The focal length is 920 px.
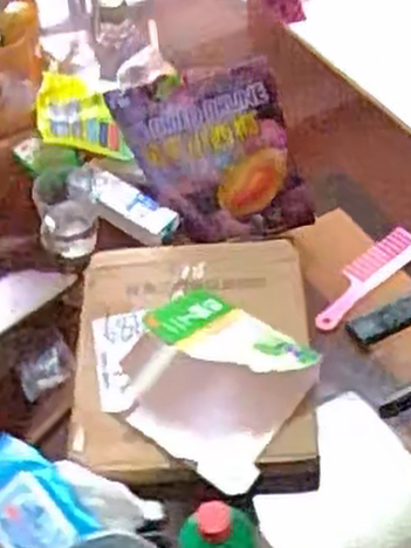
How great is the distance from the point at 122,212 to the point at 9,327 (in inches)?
9.56

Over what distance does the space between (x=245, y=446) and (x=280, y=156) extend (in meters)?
0.430

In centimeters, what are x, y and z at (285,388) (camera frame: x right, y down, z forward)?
(9.2, 13.0, 108.2)

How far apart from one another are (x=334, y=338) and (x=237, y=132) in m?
0.310

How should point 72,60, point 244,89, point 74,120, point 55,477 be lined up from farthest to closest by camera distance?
1. point 72,60
2. point 74,120
3. point 244,89
4. point 55,477

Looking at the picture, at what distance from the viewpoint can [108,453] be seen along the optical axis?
1.108 metres

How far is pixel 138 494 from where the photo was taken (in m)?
1.103

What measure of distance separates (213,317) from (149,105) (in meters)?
0.375

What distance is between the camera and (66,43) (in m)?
1.793

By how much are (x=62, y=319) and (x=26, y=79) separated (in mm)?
479

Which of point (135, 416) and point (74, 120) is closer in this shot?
point (135, 416)

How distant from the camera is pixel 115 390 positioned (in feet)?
3.732

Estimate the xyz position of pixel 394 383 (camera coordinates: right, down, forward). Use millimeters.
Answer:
(240, 138, 1194)

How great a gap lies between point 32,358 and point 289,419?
377mm

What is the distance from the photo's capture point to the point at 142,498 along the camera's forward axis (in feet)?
3.552

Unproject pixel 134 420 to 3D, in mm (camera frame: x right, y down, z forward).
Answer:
(-84, 171, 1114)

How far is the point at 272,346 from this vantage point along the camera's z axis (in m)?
1.112

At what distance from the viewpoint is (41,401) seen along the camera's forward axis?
1.228 metres

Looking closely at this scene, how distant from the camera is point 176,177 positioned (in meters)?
1.346

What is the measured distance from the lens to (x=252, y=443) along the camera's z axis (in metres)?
1.069

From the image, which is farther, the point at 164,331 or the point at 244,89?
the point at 244,89

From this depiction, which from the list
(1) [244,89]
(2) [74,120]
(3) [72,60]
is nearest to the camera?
(1) [244,89]

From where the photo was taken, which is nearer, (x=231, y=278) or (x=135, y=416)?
(x=135, y=416)
